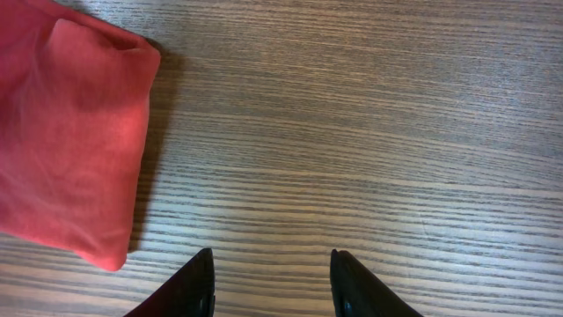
In the wrist camera image, does the gripper need to move up or down to point straight at the red cloth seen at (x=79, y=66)?
A. up
B. down
A

How far to the side of the end effector does the red cloth lie?
A. 10.1 cm to the left
B. 10.1 cm to the right
A

Report the distance the red cloth lies ahead of the fingertips along the gripper's heading.
A. 4.9 cm
B. 7.7 cm
B

